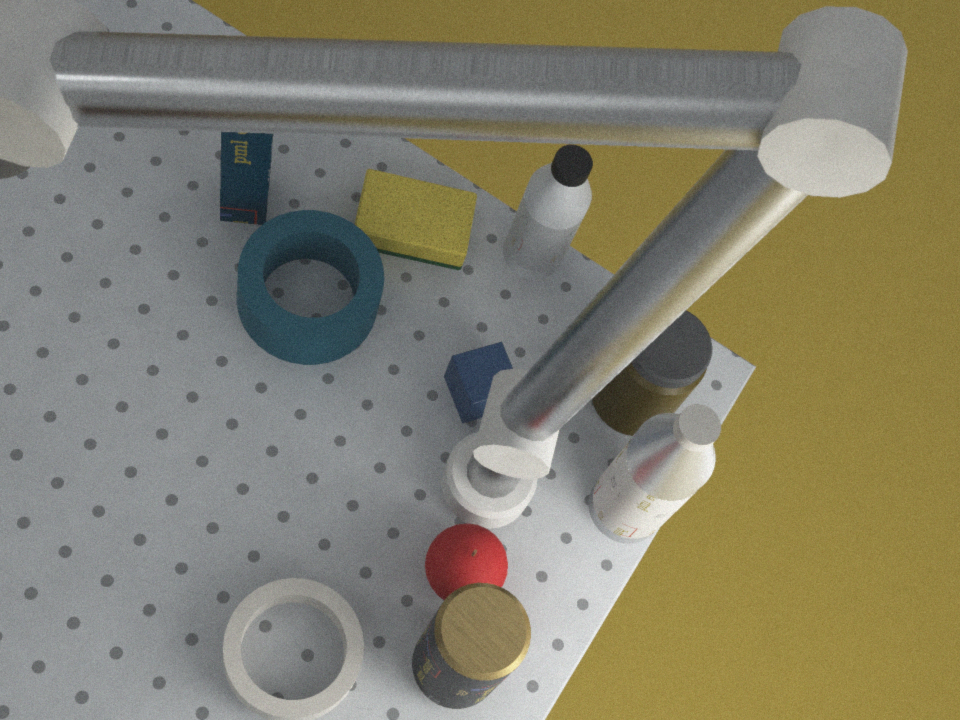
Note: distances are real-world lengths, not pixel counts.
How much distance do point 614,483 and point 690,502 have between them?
835 millimetres

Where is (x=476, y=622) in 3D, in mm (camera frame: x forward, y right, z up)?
(928, -2, -176)

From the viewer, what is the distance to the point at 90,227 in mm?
1126

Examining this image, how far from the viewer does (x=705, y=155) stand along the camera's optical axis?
2074 mm

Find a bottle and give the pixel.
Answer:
(655, 474)

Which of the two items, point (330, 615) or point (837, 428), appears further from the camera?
point (837, 428)

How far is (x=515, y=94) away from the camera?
57.9cm

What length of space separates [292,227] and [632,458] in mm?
332

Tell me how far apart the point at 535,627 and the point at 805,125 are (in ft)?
1.933

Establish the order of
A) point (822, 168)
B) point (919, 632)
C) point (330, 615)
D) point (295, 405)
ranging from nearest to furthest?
point (822, 168)
point (330, 615)
point (295, 405)
point (919, 632)

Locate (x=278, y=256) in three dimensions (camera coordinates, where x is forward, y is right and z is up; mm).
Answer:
(1123, -163, 84)

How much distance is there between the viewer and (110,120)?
604mm

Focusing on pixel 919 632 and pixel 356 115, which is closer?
pixel 356 115

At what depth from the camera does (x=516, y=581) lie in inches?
42.19

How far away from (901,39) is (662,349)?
1.567ft

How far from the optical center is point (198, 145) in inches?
46.21

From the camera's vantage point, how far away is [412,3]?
6.855 feet

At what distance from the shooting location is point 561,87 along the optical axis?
0.577 metres
